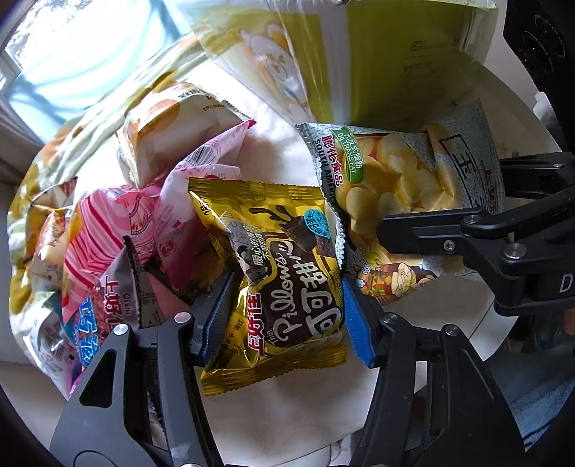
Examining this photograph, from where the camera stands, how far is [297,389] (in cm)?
11.5

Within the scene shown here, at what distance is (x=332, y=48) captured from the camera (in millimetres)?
68

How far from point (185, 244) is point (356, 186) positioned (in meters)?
0.107

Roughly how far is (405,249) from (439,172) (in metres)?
0.043

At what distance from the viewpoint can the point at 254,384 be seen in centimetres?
12.1

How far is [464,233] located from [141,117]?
0.228 metres

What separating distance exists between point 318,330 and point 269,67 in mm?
158

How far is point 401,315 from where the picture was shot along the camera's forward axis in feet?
0.393

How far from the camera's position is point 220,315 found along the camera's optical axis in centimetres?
8.0

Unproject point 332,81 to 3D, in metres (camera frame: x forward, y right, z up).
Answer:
(0.088, 0.021, 0.065)

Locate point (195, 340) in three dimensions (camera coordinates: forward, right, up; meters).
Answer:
(0.064, -0.032, -0.042)

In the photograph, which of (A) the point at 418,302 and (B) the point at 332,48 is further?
(A) the point at 418,302

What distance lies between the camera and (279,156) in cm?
18.0

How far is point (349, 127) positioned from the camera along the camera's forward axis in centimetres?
10.3

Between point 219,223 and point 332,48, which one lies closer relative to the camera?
point 332,48

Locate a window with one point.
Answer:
(72,54)

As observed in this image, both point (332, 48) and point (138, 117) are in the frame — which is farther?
point (138, 117)

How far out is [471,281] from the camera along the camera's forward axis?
0.375ft
